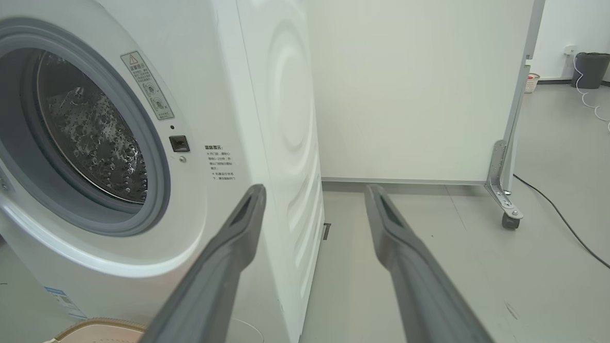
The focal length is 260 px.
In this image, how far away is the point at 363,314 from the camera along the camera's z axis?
0.593 m

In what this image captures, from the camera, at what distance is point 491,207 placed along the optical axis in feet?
2.992

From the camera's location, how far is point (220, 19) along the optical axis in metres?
0.253

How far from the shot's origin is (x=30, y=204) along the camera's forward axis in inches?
17.47

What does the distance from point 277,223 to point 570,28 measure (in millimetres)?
3763

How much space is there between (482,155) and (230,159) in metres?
0.927

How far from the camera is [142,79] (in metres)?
0.303

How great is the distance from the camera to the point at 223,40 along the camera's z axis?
25.8 cm

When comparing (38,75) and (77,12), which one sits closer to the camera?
(77,12)

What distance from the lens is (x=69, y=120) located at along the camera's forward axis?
52.7cm

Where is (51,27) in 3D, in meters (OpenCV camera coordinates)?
(-0.303, -0.173, 0.293)

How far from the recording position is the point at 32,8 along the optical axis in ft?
0.938

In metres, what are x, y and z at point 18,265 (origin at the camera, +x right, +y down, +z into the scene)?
(-1.032, 0.334, 0.825)

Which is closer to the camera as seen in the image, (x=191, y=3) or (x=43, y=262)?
(x=191, y=3)

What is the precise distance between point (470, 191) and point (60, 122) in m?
1.296

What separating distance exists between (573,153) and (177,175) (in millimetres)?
1749

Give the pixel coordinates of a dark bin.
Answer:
(592, 69)

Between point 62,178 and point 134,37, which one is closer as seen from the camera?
point 134,37
